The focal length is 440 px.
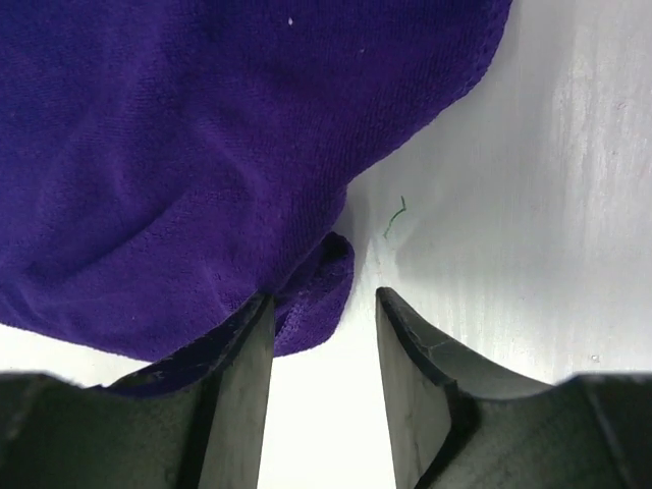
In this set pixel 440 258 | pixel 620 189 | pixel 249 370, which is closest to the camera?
pixel 249 370

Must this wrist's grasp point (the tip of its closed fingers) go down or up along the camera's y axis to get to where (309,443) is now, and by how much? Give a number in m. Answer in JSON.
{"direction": "down", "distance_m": 0.086}

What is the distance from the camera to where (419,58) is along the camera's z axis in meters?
0.11

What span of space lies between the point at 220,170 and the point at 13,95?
0.298ft

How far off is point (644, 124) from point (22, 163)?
0.720 feet

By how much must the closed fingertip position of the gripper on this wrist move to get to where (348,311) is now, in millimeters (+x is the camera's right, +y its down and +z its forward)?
(10, 9, 24)

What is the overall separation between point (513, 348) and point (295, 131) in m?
0.11

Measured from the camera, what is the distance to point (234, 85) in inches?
5.22

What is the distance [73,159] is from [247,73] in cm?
8.4

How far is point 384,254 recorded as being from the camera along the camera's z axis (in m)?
0.15

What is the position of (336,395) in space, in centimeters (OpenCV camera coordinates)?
(0.5, 6.9, 20.2)

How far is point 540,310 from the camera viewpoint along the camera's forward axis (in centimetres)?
14.6

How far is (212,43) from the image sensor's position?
0.13 meters

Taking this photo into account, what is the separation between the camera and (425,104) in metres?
0.12

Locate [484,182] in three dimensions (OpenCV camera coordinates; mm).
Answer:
(47, -18, 131)

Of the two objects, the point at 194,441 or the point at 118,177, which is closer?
the point at 194,441

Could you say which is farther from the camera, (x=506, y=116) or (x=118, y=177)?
(x=118, y=177)

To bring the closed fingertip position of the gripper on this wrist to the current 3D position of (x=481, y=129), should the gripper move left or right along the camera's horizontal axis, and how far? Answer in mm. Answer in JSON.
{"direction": "right", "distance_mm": 44}

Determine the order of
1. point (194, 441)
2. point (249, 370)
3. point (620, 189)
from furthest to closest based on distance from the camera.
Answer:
point (620, 189) > point (249, 370) > point (194, 441)

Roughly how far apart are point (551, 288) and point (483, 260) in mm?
23

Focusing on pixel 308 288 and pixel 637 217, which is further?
pixel 308 288

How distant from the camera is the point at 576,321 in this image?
143mm

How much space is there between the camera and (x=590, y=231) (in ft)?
0.42

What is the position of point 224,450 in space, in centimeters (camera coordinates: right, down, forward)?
(-1.7, 3.5, 7.4)

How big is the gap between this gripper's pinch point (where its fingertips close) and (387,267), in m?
0.03

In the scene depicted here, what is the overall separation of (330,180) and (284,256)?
30 millimetres

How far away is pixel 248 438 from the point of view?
0.307 ft
